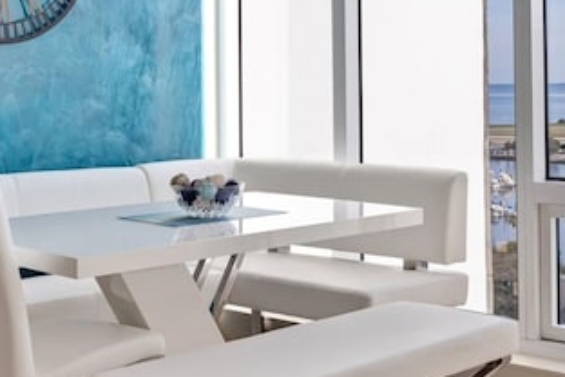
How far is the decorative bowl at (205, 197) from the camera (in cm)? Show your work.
Edge pixels: (176, 201), (240, 196)
True span ≈ 20.5 cm
Span in pixels = √((240 − 176)² + (201 − 196)²) = 64 px
Focal length ≈ 1070 px
Distance from the camera = focal length × true span / span in pixels = 1070 × 20.5 / 64 = 342.7 cm
